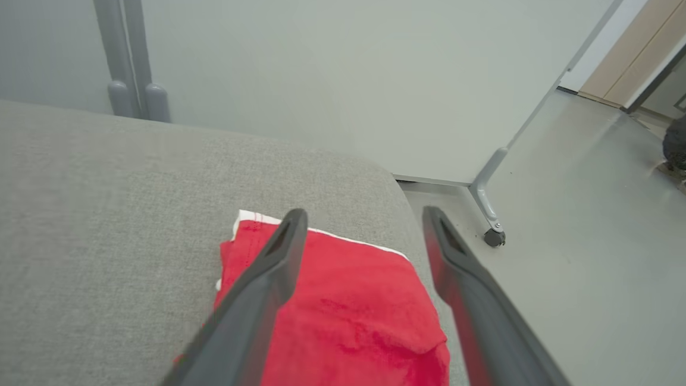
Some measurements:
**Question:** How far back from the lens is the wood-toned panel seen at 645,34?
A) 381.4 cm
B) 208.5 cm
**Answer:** B)

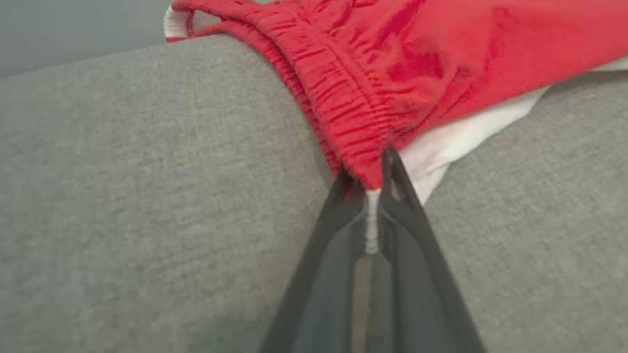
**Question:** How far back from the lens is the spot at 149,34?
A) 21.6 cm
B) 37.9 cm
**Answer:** B)

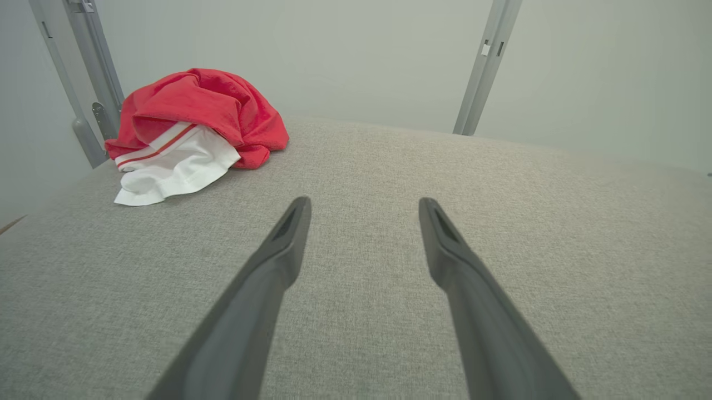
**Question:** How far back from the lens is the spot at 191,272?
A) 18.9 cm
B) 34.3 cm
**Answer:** A)

